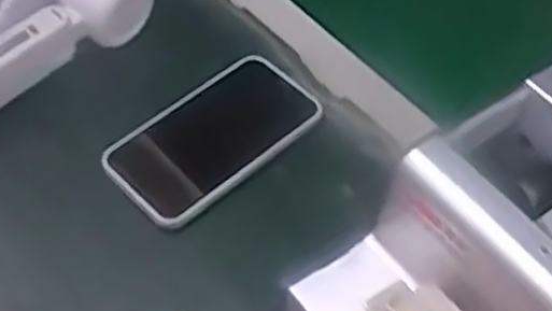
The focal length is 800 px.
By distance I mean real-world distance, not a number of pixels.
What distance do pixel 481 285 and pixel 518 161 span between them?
3.62 inches

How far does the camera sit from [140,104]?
0.52m

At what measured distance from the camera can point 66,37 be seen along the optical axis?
531mm

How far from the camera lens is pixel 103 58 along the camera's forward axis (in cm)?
54.0

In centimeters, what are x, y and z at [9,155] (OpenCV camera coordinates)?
(-17.7, 0.0, 51.6)

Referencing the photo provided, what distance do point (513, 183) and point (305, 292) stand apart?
0.13 m

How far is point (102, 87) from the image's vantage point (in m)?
0.52

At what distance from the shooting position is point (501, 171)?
434 mm

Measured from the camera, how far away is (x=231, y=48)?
56.3cm

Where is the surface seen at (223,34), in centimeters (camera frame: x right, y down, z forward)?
(-3.8, -8.6, 56.6)

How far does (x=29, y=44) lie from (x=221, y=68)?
5.17 inches

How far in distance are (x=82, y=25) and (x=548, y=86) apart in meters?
0.30

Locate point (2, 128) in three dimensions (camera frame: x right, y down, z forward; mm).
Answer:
(-183, -18, 521)

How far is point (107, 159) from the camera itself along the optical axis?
503 millimetres

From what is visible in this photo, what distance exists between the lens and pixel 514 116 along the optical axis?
409 millimetres

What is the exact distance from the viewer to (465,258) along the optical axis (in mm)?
362

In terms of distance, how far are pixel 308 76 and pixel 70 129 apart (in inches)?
6.91
